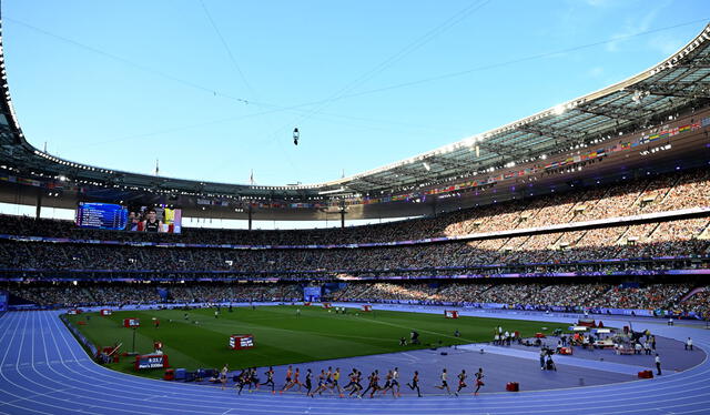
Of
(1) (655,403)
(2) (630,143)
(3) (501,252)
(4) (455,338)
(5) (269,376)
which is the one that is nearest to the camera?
(1) (655,403)

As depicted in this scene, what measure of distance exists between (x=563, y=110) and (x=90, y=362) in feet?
138

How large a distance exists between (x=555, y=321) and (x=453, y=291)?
27.4 meters

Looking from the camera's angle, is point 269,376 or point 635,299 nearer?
point 269,376

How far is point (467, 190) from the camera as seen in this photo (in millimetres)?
72688

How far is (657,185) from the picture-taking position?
190 ft

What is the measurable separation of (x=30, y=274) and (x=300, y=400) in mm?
68572

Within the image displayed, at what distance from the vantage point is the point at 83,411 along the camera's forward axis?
16.7 metres

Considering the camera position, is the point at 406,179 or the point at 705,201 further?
the point at 406,179

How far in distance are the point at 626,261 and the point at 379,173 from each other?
1313 inches

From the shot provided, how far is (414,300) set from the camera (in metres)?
73.9

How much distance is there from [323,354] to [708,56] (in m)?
33.6

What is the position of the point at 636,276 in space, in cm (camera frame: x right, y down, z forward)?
(3229, 796, 5222)

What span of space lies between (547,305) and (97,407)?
51.8m

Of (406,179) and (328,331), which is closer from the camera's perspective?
(328,331)

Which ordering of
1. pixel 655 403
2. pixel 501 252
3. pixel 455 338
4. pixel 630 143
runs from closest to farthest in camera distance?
pixel 655 403 < pixel 455 338 < pixel 630 143 < pixel 501 252

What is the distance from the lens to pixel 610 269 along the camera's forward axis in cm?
5250

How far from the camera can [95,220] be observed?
74.7m

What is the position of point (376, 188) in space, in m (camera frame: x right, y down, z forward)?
(3.69, -3.31, 77.50)

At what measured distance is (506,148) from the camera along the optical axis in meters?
54.7

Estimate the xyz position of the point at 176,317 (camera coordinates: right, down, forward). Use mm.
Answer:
(-20177, 12508, 51531)

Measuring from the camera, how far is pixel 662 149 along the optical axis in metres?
48.6

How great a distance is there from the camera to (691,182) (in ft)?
177
